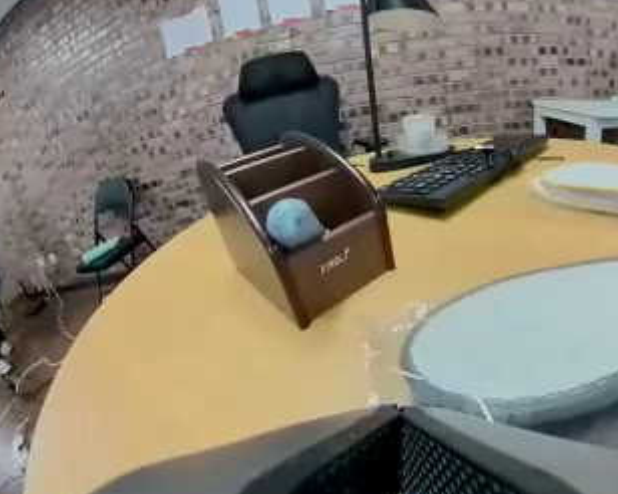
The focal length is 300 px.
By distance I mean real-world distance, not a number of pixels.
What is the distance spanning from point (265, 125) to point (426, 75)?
888 mm

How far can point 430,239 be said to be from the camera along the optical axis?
0.292 metres

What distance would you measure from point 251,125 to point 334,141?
0.378m

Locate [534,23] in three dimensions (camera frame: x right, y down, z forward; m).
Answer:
(1.131, -1.276, 1.138)

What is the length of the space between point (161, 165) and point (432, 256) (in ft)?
6.872

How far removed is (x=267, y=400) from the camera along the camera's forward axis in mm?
180

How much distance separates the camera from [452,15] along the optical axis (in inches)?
49.17

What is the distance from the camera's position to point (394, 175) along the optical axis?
53.6 cm

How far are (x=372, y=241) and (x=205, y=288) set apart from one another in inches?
7.68

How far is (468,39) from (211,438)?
6.143 ft

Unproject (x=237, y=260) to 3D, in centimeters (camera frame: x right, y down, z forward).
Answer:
(-7.3, 1.3, 31.9)

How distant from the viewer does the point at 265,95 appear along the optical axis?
1323 mm

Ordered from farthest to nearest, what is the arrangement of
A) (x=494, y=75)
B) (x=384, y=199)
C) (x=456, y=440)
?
(x=494, y=75)
(x=384, y=199)
(x=456, y=440)

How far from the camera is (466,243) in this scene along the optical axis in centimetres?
26.7

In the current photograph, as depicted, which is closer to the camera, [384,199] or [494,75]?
[384,199]

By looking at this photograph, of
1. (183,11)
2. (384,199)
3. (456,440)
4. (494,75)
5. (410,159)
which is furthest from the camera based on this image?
(183,11)

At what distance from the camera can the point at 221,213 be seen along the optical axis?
0.925 feet

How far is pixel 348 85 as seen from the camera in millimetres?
1544

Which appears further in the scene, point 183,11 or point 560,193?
point 183,11

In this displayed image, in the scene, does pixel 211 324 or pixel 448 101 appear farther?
pixel 448 101

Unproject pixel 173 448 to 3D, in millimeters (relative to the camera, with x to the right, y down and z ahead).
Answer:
(-90, 120, 167)

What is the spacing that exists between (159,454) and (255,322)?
0.123 meters

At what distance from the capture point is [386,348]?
0.613 ft
